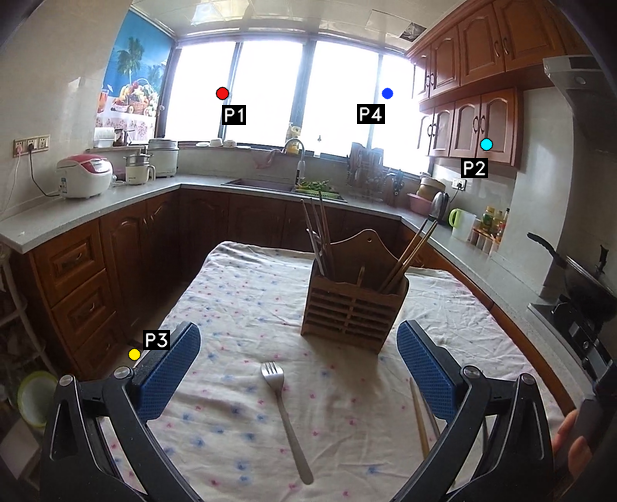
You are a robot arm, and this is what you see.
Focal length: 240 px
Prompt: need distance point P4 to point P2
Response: approx. 1239 millimetres

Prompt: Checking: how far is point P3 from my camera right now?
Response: approx. 955 millimetres

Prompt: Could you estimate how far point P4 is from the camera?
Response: approx. 1703 millimetres

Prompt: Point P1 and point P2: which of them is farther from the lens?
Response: point P1

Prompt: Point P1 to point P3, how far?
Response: approx. 2170 millimetres

